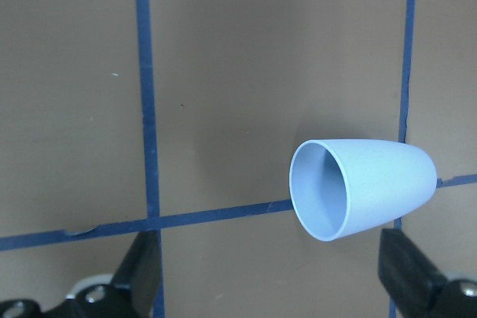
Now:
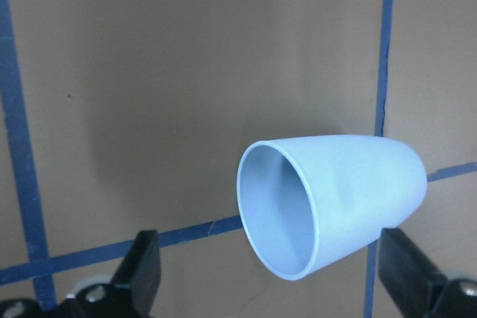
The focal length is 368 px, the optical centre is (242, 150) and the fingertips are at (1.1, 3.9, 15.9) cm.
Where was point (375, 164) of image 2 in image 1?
[396, 163]
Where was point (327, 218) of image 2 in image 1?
[356, 199]
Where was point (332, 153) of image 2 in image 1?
[364, 152]
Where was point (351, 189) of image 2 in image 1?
[377, 179]
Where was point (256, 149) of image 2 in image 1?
[306, 146]
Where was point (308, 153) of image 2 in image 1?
[346, 150]
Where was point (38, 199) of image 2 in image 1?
[157, 174]
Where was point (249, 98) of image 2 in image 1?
[302, 111]
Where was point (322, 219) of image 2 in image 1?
[353, 199]
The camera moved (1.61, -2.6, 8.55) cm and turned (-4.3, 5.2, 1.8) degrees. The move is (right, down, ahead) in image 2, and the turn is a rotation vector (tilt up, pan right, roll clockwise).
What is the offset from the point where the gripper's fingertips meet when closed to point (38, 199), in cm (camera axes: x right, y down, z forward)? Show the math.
Same point in image 1: (157, 174)
Lens distortion: small
Corrected for the turn = (157, 174) rotated by (4.3, -5.2, -1.8) degrees = (122, 150)
Disparity in x = 122 - 38 = 84 px
Pixels from centre = 122 - 242 = -120 px
Depth = (focal length · move right - pixels from centre · move ahead) / disparity = (368 · 1.61 - (-120) · 8.55) / 84 = (592.48 - (-1026)) / 84 = 1618.48 / 84 = 19.3 cm
Right of the camera = (x - centre x) · depth / focal length = (38 - 242) · 19.3 / 368 = -10.7 cm
Down from the camera = (y - centre y) · depth / focal length = (199 - 150) · 19.3 / 368 = 2.6 cm
From the fingertips = (right, down, depth) - fingertips = (-10.7, 2.6, 19.3) - (1.1, 3.9, 15.9) = (-11.8, -1.3, 3.4) cm
Is that point where the fingertips would close? no
